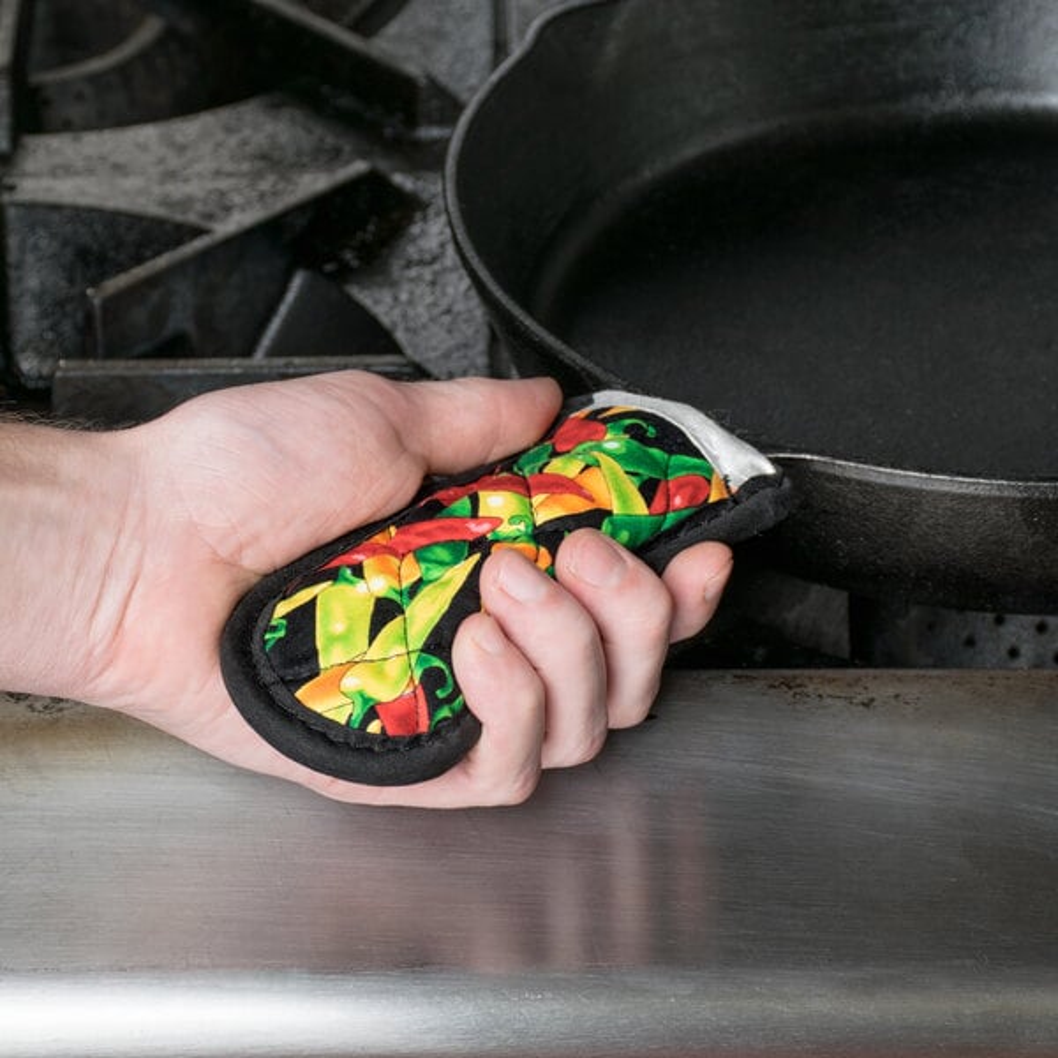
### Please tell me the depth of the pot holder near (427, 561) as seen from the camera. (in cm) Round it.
Somewhere near 53 cm.

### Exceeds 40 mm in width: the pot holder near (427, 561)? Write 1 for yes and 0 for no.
1

